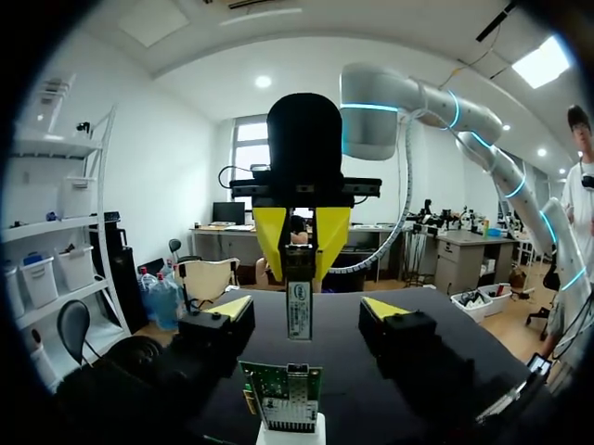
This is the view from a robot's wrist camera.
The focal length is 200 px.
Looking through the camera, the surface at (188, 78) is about 151.4 cm away.
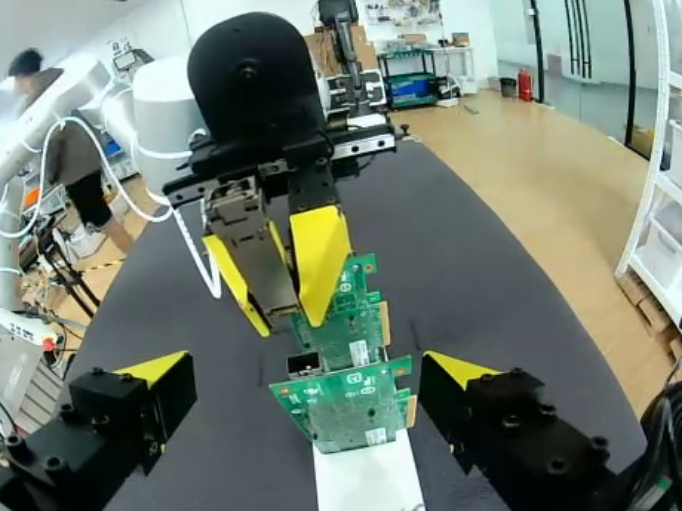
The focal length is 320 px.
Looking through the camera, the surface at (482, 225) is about 42.0 cm away.
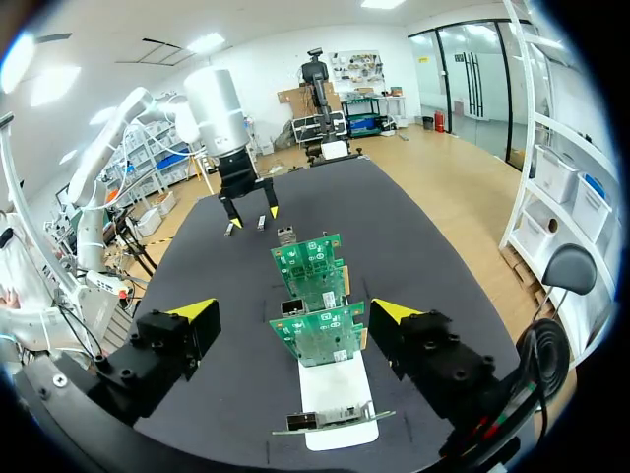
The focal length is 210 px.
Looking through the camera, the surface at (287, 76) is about 290.3 cm away.
